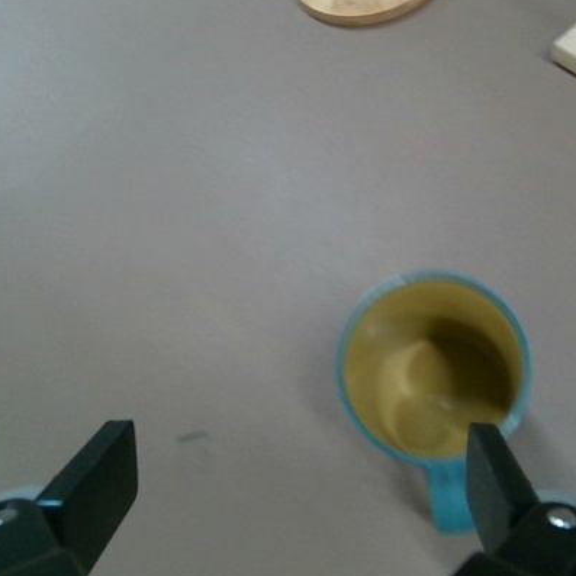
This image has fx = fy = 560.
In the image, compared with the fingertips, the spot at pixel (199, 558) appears lower.
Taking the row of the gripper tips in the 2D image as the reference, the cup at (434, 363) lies above it.
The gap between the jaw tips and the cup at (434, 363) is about 17.9 centimeters.
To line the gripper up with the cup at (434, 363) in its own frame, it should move 6.7 centimeters right and 2.3 centimeters down.
